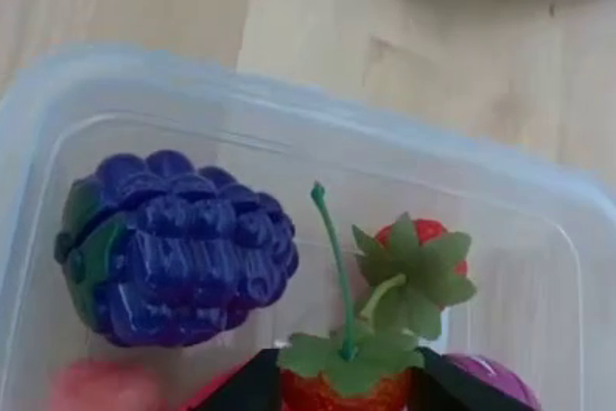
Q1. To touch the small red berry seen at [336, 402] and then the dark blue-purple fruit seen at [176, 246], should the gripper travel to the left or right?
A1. left

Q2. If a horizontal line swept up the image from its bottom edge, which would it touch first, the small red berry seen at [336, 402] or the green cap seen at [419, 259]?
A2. the small red berry

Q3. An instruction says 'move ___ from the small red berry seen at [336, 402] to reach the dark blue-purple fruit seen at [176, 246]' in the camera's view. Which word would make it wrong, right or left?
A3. right

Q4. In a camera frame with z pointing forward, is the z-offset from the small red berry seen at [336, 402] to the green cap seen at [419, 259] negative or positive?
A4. positive

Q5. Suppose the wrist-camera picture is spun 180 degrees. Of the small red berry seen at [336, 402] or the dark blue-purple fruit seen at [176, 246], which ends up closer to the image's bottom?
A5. the dark blue-purple fruit

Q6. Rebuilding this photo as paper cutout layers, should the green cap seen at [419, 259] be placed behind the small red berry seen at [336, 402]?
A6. yes

